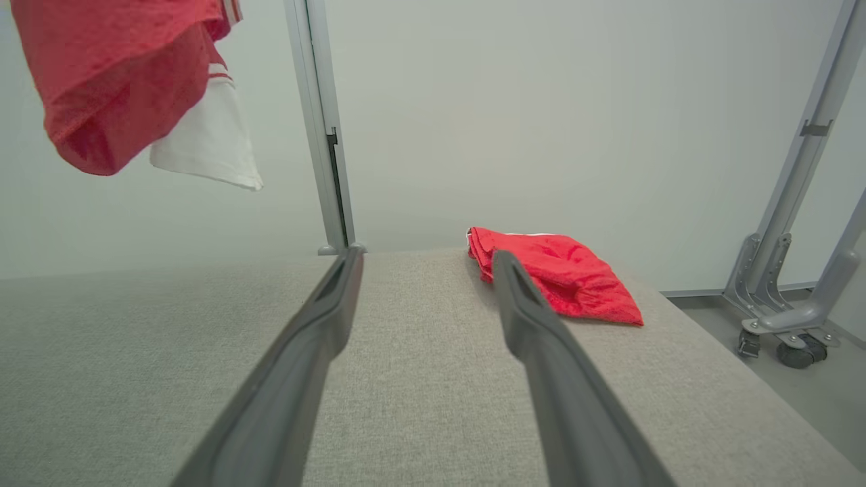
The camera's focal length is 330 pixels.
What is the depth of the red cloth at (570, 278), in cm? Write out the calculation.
Real size ≈ 18.8 cm
Edges: (469, 234), (636, 307)
Apparent size = √((636 - 469)² + (307 - 234)²) = 182 px
Depth = focal length · real size / apparent size = 330 · 18.8 / 182 = 34.1 cm
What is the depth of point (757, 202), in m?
0.755
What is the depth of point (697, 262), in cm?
81.6
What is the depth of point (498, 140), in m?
0.668
